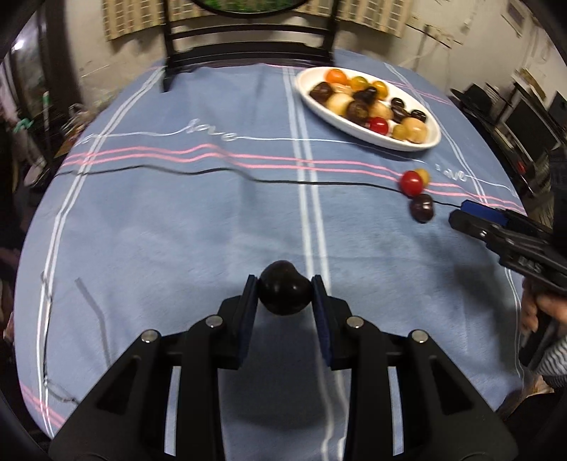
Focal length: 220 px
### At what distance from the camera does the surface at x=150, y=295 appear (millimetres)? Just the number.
149

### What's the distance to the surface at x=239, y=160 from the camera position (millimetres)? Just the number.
231

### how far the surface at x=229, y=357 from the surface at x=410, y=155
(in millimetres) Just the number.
333

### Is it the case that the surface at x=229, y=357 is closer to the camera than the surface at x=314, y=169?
yes

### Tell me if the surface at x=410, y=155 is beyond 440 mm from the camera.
no

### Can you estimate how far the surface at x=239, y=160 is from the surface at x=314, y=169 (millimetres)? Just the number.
84

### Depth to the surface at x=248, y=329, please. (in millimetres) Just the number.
82

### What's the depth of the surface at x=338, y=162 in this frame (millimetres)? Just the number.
246

